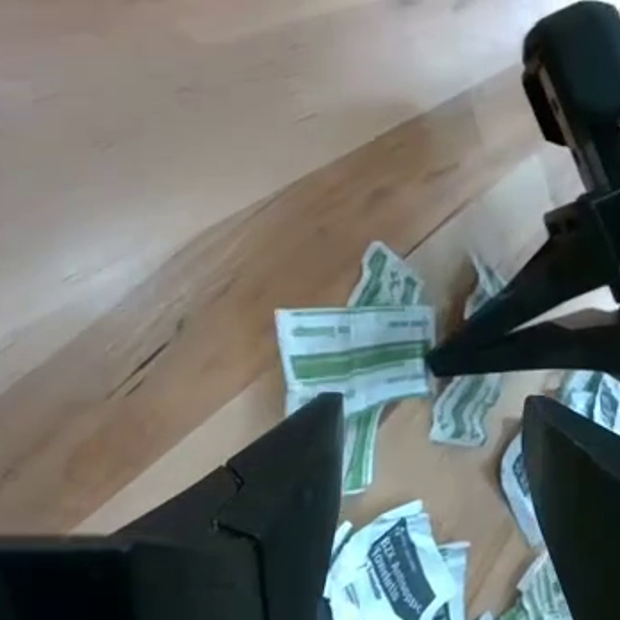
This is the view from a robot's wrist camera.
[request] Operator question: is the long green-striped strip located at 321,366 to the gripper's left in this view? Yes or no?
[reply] yes
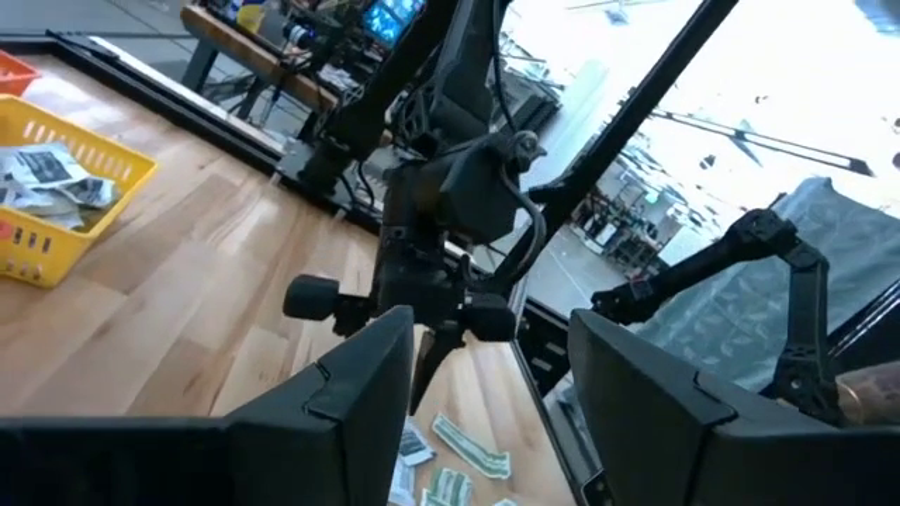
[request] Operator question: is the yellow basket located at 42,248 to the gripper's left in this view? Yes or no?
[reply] yes
